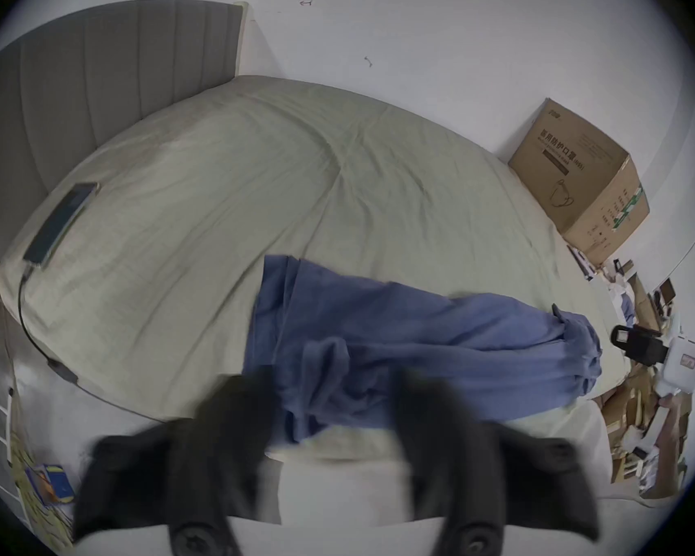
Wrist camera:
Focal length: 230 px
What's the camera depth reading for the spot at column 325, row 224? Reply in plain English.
I'd estimate 274mm.
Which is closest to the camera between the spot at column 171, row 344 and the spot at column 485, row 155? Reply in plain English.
The spot at column 171, row 344 is closest.
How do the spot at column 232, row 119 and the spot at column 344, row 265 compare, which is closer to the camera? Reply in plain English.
Should be the spot at column 344, row 265.
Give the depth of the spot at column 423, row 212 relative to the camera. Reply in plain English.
359mm from the camera.
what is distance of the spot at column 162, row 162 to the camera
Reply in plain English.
Depth: 259mm.
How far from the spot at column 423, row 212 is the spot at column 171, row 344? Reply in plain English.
About 379mm, straight-line.
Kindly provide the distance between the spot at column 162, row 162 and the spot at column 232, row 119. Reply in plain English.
Best guess: 215mm.
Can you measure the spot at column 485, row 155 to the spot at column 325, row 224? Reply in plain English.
About 1017mm.
